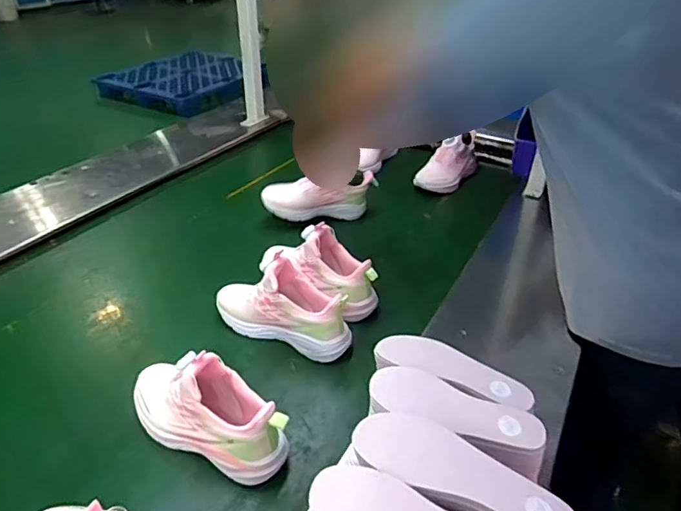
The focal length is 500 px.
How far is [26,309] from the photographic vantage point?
0.894 meters

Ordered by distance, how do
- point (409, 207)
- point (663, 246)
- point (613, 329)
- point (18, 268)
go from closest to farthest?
point (663, 246)
point (613, 329)
point (18, 268)
point (409, 207)

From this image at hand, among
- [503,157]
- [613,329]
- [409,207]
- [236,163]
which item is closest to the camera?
[613,329]

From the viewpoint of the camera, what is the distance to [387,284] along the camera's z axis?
3.159 feet

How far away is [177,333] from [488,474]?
582mm

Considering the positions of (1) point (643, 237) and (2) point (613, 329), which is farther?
(2) point (613, 329)

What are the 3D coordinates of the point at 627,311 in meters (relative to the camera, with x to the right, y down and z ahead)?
(0.418, 0.082, 0.730)

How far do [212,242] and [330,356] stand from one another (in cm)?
37.9

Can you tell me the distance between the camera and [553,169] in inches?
28.07

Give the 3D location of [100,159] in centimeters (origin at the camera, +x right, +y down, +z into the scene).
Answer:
(-64.3, -25.8, 135.3)

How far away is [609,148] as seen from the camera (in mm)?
622

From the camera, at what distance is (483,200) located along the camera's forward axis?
4.044ft

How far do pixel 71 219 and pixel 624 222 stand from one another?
3.519ft

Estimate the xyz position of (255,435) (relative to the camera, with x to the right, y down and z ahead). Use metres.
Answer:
(-0.100, 0.213, 0.599)

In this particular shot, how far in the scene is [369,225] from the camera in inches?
45.48

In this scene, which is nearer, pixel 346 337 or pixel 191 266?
pixel 346 337

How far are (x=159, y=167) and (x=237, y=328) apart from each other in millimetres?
649

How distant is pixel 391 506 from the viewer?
0.472 m

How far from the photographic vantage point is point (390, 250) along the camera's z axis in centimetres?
109.2

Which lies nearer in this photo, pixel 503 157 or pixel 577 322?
pixel 577 322

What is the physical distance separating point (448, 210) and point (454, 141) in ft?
0.639

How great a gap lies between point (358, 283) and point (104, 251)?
0.558 m

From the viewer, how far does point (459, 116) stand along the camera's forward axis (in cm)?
147.8
